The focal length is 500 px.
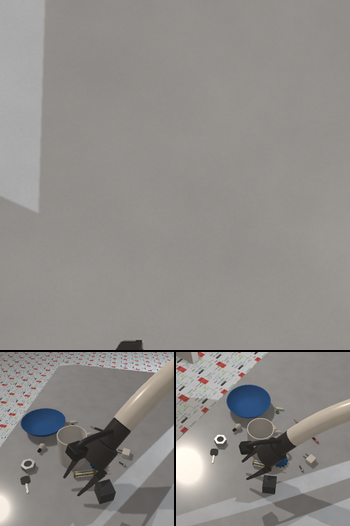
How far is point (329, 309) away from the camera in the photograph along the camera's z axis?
0.568 ft

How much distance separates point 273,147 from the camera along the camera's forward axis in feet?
0.64

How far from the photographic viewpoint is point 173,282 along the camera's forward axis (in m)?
0.18

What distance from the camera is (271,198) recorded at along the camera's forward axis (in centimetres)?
18.7

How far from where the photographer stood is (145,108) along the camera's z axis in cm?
19.9

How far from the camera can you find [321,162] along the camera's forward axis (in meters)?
0.19

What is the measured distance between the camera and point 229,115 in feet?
0.65

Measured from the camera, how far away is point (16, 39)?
0.683 feet

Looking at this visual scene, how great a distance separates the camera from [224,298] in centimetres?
17.5
